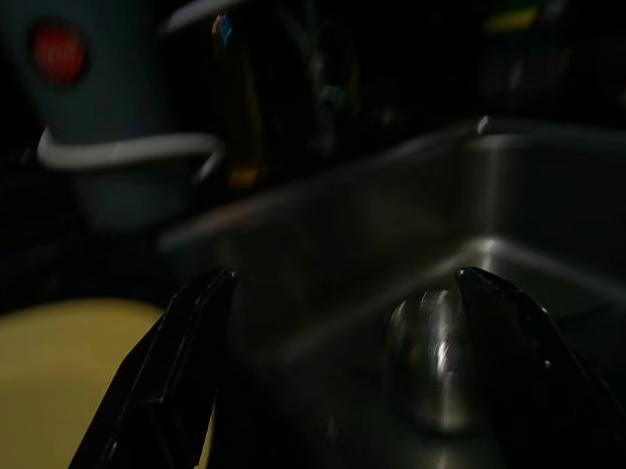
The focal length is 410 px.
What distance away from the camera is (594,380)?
0.067 meters

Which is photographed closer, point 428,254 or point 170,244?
point 170,244

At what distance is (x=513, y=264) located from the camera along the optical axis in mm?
596

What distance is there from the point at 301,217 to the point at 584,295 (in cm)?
38.2

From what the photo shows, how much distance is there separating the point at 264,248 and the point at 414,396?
0.221m

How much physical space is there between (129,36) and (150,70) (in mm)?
30

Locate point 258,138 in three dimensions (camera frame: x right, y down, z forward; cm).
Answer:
(-6.2, -11.1, 47.5)

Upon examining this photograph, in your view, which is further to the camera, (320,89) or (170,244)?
(320,89)

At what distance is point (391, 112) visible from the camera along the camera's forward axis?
606 mm

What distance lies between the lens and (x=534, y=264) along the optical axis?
582 millimetres

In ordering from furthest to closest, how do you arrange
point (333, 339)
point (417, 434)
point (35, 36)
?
point (333, 339) > point (417, 434) > point (35, 36)

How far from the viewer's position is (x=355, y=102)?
1.631ft

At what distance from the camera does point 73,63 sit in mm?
323

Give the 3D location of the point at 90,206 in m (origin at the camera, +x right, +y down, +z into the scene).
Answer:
(-0.211, -0.027, 0.390)

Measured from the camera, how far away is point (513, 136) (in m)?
0.568

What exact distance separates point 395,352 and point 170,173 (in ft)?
0.971

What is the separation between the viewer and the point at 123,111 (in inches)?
13.82

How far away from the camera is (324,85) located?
1.681 feet

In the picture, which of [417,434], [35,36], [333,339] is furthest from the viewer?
[333,339]

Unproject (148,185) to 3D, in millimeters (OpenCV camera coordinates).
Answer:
(-154, -47, 388)

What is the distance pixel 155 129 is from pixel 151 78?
44mm

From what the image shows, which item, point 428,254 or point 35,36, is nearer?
point 35,36

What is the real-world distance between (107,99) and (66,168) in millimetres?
76
